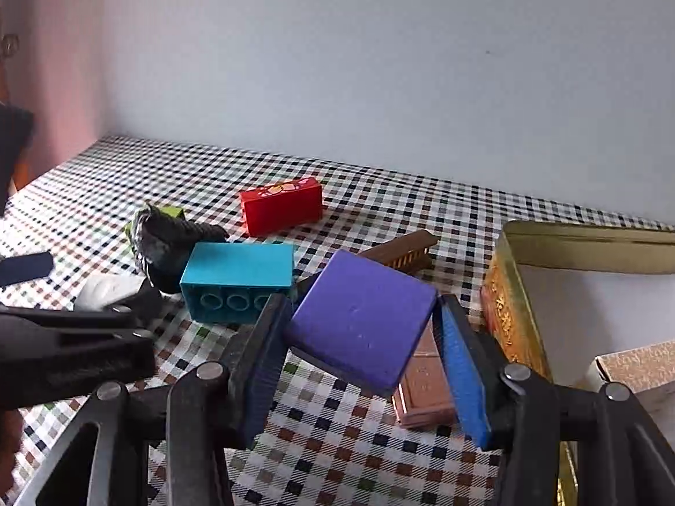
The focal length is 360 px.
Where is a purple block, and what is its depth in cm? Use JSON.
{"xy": [358, 324], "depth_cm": 10.0}
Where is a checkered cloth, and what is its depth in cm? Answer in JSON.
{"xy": [335, 481], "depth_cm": 12.6}
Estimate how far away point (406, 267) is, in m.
0.24
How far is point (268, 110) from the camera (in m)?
0.38
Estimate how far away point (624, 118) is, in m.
0.27
